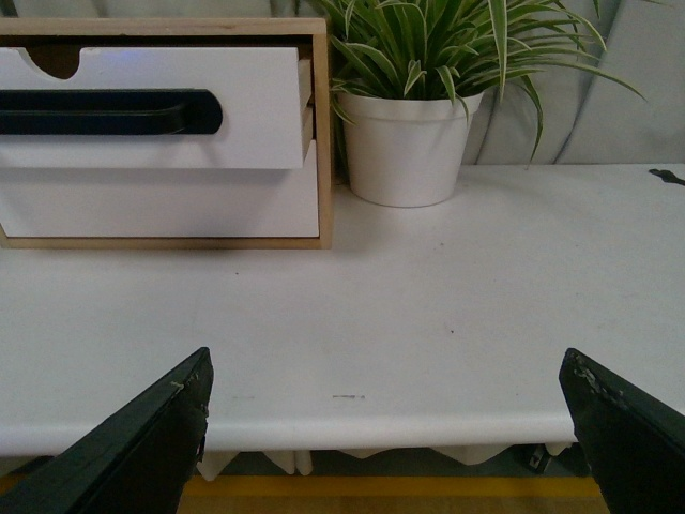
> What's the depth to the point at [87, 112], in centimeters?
28.6 centimeters
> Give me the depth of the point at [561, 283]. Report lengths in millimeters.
398 millimeters
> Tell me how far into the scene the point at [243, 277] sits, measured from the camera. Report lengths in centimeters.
40.6 centimeters
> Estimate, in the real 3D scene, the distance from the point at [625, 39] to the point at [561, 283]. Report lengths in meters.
0.386 meters
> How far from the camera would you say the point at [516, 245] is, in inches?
18.1 inches
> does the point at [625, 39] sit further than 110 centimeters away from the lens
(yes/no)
no
